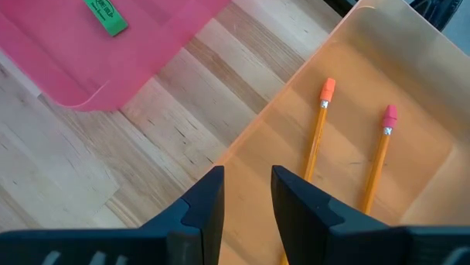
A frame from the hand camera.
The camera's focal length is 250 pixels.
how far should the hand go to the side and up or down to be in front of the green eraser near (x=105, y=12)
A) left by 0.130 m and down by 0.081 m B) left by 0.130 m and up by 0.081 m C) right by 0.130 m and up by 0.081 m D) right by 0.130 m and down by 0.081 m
B
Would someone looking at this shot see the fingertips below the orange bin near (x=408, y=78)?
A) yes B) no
A
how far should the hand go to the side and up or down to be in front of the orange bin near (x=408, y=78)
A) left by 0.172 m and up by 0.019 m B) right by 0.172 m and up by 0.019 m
B
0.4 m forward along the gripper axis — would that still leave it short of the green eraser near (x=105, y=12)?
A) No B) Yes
A
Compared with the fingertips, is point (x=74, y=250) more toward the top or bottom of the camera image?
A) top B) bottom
B
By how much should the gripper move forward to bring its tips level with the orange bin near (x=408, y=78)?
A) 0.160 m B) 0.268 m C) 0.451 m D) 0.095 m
A
